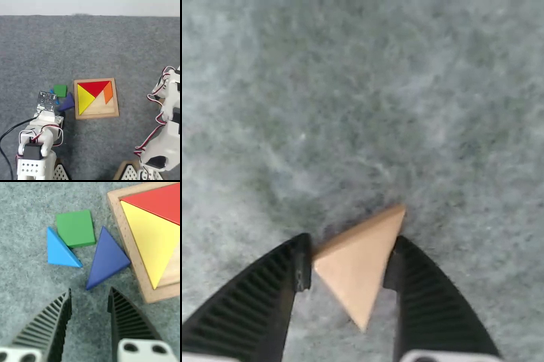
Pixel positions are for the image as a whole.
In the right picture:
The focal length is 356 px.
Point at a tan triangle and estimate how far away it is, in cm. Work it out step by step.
Location: (358, 269)
Opposite edges: (319, 247), (385, 269)
Span in the image = √((385 - 319)² + (269 - 247)²) = 70 px
True span ≈ 2.2 cm
Distance = focal length · true span / span in the image = 356 · 2.2 / 70 = 11.2 cm
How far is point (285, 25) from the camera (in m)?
0.09
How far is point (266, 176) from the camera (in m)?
0.11
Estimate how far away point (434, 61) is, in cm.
9.5
